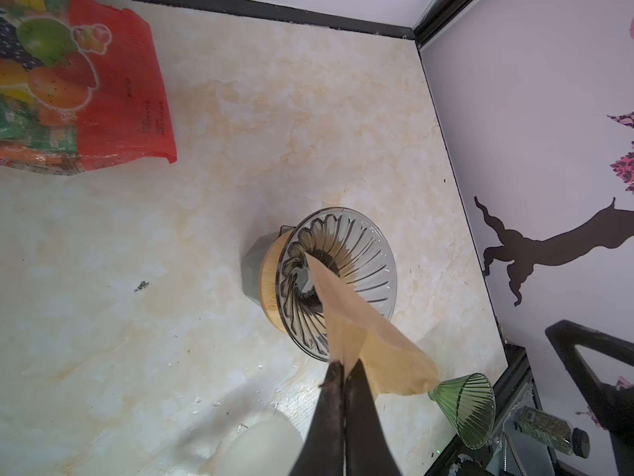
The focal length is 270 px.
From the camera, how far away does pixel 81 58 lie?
9.77 inches

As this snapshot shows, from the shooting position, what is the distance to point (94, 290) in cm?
27.5

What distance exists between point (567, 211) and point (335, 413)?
0.61 m

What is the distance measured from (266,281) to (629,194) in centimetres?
57.1

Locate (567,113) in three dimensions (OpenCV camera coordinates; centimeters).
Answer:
(43.4, -20.1, 41.0)

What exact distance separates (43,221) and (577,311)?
2.647 feet

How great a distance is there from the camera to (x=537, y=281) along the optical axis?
0.53 meters

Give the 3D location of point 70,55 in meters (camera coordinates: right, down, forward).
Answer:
(-0.211, -0.148, 0.245)

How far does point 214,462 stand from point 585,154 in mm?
676

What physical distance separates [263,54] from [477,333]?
0.61 m

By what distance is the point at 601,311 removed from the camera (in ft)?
1.48

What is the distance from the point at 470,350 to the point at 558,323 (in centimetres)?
42.6

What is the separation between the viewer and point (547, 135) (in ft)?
1.45

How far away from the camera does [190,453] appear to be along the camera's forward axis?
11.62 inches

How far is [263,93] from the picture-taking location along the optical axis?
14.59 inches

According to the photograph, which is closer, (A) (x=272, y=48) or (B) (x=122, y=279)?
(B) (x=122, y=279)

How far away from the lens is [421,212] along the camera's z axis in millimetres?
489

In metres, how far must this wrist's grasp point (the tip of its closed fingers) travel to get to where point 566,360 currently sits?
0.16

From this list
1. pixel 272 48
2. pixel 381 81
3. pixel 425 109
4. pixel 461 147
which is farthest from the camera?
pixel 461 147

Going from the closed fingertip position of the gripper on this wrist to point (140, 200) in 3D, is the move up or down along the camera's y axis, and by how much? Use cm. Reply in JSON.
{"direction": "up", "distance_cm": 8.4}

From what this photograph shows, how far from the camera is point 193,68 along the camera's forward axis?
1.092 ft

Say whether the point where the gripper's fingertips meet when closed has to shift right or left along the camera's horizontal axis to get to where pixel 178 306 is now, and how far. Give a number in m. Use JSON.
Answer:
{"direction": "left", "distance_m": 0.154}

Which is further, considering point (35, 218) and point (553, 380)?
point (553, 380)

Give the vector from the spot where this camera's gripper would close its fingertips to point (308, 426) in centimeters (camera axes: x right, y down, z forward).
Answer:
(-1.8, 17.7, 25.6)

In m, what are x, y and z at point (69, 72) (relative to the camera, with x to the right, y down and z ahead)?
(-0.211, -0.133, 0.245)

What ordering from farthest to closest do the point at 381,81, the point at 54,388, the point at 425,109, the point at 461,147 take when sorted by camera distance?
the point at 461,147, the point at 425,109, the point at 381,81, the point at 54,388

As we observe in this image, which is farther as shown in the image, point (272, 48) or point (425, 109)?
point (425, 109)
